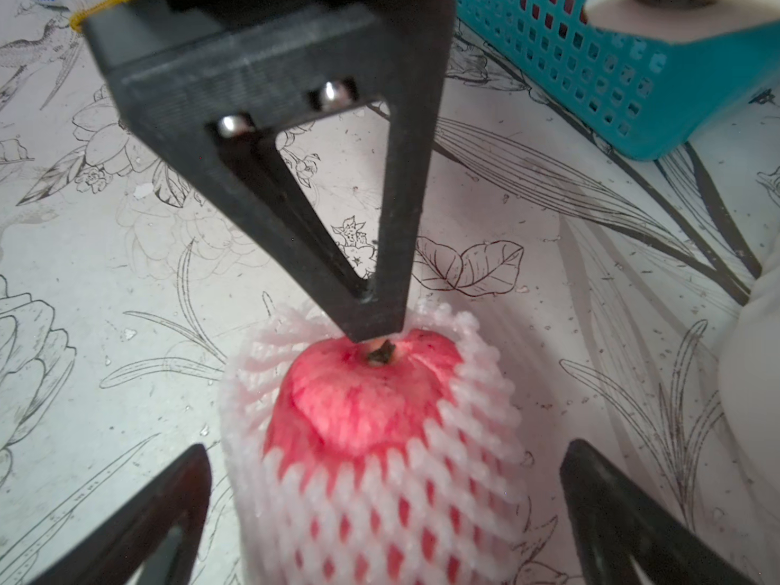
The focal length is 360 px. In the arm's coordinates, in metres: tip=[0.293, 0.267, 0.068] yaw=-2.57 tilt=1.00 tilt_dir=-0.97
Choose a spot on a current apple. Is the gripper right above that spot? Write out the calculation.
Current apple: at (368, 395)
Going straight down, the gripper lands at: (387, 465)
Error right in the picture ≈ -0.006 m
Error up in the picture ≈ 0.015 m
Picture right, in the arm's axes = (cos(yaw), sin(yaw)) = (cos(-2.57), sin(-2.57)) = (-0.841, -0.541)
Picture up, in the arm's axes = (-sin(yaw), cos(yaw)) = (0.541, -0.841)
Move = error right × picture right + error up × picture up = -0.006 × (-0.841, -0.541) + 0.015 × (0.541, -0.841) = (0.013, -0.009) m
Goal = tip + move = (0.293, 0.267) + (0.013, -0.009) = (0.306, 0.258) m
Distance to move = √(0.013² + (-0.009)²) = 0.016 m
Lined up (within 0.02 m)? 0.016 < 0.02, so yes
